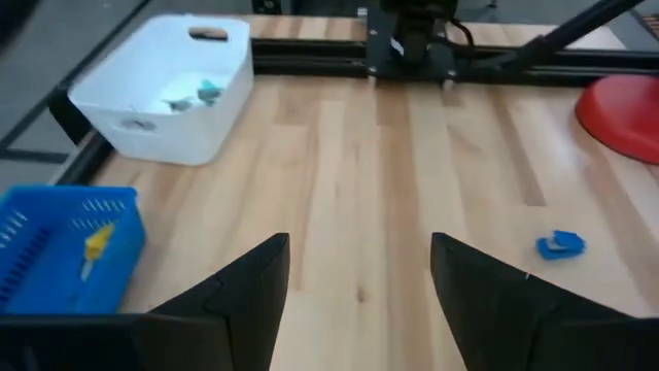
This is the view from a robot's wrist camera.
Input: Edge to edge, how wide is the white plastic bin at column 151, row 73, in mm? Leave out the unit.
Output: 217
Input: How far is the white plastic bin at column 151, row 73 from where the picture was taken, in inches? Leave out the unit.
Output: 17.3
